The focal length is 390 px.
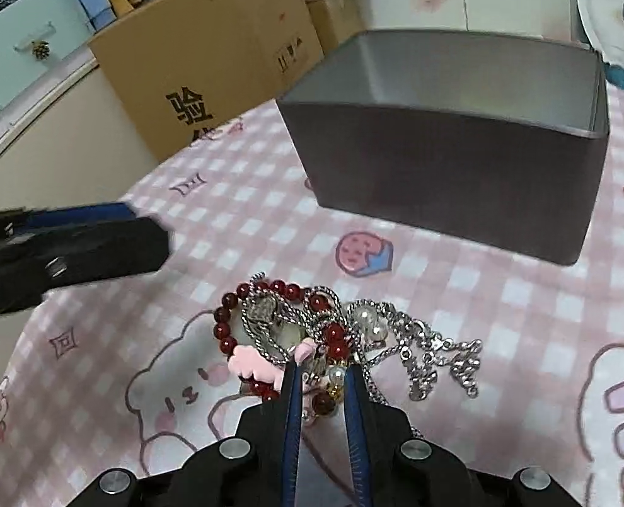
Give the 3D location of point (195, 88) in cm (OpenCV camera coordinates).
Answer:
(-26.3, -37.6, 80.1)

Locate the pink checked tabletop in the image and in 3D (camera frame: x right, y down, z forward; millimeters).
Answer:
(540, 322), at (90, 26, 133)

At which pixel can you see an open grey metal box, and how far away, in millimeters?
(452, 171), 146 millimeters

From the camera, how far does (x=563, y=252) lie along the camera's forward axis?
0.140 metres

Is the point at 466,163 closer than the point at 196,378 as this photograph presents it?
Yes

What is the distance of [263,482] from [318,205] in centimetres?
16.6

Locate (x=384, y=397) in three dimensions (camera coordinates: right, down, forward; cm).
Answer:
(2.7, 5.3, 13.5)

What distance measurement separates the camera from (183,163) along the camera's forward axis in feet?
0.993

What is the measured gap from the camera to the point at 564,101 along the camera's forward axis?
0.555ft

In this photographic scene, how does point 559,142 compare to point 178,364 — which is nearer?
point 559,142

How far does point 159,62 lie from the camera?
0.762m

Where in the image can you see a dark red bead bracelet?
(224, 330)

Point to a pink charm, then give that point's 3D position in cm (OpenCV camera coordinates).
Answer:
(256, 366), at (-2.1, 4.3, 14.3)

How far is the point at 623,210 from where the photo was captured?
151 millimetres

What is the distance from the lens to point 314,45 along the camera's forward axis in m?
0.920

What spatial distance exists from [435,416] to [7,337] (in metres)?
0.914

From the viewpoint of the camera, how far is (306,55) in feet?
2.902

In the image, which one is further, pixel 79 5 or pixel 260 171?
pixel 79 5

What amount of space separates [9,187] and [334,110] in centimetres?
85.9

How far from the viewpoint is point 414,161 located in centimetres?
15.4

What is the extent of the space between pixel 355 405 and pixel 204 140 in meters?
0.285
